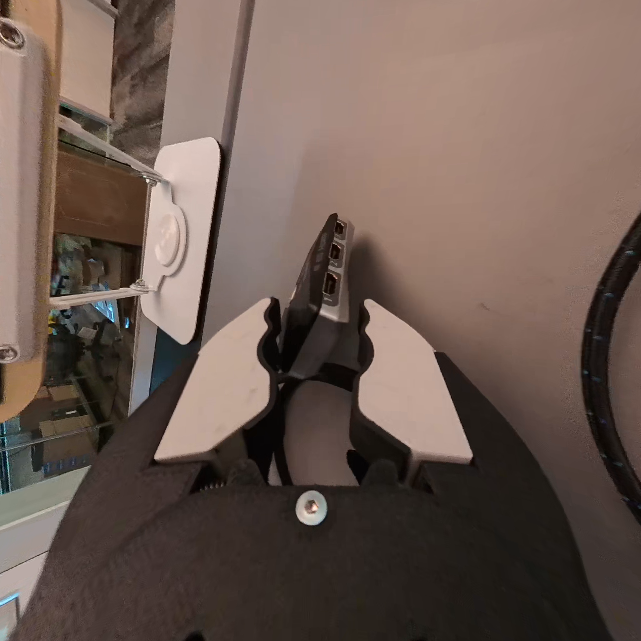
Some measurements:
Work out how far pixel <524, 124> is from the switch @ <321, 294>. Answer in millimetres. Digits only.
121
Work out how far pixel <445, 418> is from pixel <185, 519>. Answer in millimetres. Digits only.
62
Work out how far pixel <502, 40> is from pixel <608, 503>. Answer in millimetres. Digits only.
203
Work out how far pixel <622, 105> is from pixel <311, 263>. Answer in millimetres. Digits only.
132
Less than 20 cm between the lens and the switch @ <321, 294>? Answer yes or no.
Yes.
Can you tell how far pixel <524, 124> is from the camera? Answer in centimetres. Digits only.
12.0
